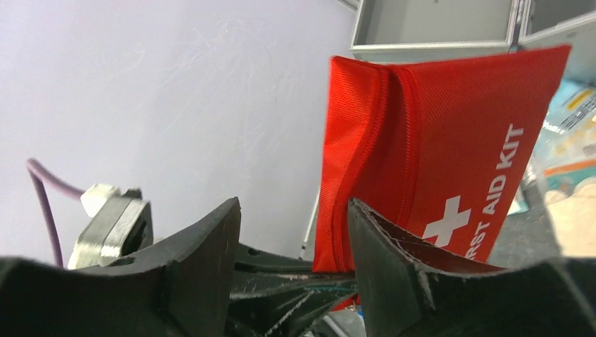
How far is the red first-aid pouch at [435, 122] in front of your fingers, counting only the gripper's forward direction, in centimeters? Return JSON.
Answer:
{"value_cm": 3.1}
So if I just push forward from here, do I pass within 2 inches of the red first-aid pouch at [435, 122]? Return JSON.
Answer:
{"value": false}
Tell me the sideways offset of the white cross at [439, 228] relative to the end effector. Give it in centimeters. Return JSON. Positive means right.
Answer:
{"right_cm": 8.9}
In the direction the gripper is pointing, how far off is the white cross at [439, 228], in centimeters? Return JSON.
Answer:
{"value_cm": 0.7}
